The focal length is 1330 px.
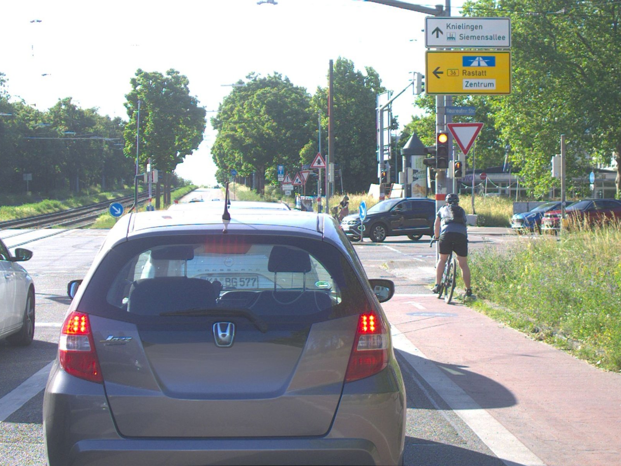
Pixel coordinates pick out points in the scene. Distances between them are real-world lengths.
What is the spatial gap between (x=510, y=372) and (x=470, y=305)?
26.2 feet

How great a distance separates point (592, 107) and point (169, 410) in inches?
2845

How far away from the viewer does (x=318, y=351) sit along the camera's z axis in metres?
6.33

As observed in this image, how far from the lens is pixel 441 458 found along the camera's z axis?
325 inches

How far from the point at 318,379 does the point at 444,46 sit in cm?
2481

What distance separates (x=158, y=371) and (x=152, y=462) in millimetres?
410

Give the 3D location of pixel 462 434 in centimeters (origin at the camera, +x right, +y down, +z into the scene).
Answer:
(104, 137, 913)

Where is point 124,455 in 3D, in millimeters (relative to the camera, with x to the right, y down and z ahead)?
(-799, 946, 5686)

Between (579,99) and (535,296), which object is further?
(579,99)

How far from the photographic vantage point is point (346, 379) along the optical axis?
19.0 feet

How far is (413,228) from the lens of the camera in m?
47.4

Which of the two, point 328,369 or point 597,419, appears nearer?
point 328,369

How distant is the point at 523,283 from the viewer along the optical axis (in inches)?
755

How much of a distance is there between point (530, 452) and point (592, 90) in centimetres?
6853

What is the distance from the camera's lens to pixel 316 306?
23.7 feet

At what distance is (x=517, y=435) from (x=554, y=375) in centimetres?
347

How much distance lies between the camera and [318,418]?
227 inches

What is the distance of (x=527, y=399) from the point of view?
10.9 m

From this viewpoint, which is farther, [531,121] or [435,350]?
[531,121]

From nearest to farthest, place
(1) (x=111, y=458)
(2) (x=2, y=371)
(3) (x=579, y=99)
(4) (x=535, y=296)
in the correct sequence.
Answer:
(1) (x=111, y=458)
(2) (x=2, y=371)
(4) (x=535, y=296)
(3) (x=579, y=99)

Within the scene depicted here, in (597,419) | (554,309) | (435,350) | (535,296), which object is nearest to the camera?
(597,419)

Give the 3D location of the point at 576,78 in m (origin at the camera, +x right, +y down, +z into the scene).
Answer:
(14.88, -8.62, 74.83)

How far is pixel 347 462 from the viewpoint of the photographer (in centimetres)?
578
